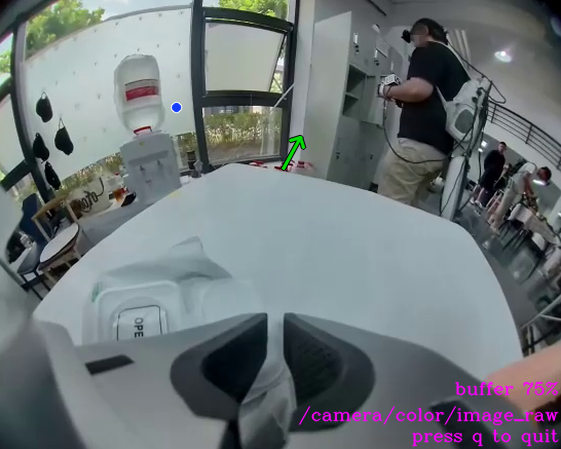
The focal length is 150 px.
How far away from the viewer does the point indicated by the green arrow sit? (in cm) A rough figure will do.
From the lens, the point indicated by the green arrow is about 152 centimetres away.
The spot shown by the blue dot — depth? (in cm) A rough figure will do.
Measured from the camera, the spot shown by the blue dot is 99 centimetres away.
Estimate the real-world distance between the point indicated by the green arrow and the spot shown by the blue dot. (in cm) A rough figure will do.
Straight-line distance, the point indicated by the green arrow to the spot shown by the blue dot: 121 centimetres.
